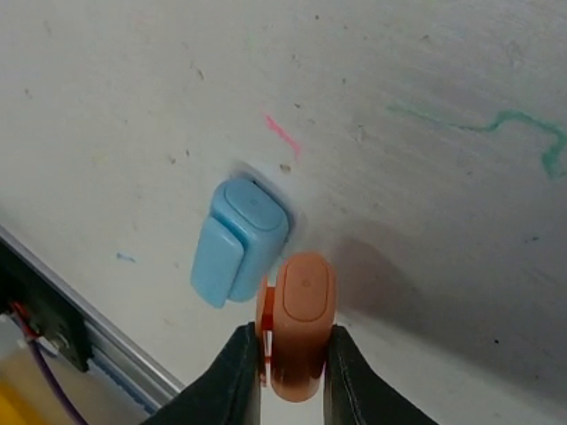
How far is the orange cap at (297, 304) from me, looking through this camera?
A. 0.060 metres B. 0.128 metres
B.
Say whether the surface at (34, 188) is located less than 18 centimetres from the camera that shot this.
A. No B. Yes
A.
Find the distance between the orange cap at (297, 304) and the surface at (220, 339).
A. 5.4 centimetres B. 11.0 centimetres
B.
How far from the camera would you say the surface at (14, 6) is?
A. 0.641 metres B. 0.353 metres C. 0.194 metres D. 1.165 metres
C.
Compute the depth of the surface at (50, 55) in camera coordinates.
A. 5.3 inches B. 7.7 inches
B.
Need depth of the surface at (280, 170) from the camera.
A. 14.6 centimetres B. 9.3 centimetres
A.
